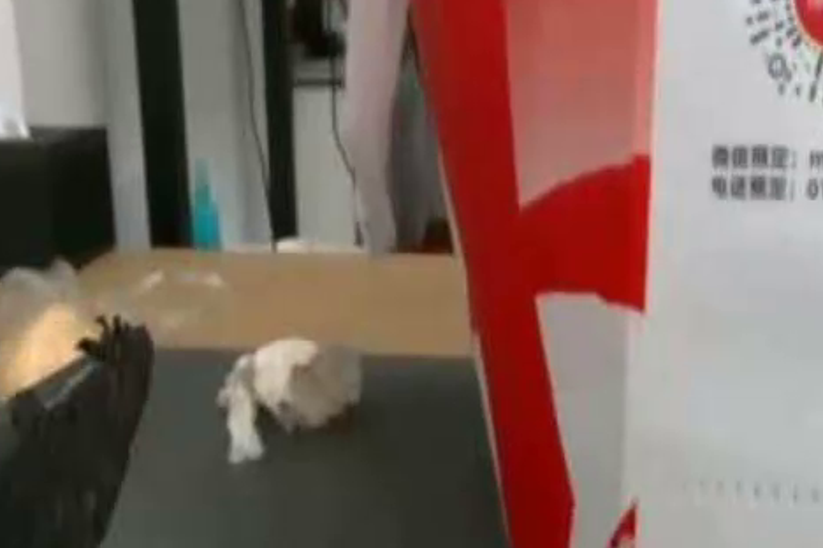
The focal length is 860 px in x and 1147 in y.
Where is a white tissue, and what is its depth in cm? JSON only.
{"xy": [306, 383], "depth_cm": 49.3}
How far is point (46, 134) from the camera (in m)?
0.829
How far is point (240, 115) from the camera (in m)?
1.409
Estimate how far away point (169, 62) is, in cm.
98.9
